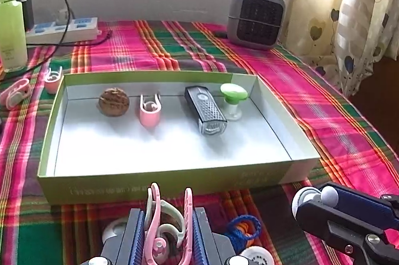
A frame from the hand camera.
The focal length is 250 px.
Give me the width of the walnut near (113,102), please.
0.032m.
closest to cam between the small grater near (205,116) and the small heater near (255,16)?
The small grater.
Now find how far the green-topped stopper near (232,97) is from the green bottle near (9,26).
0.323m.
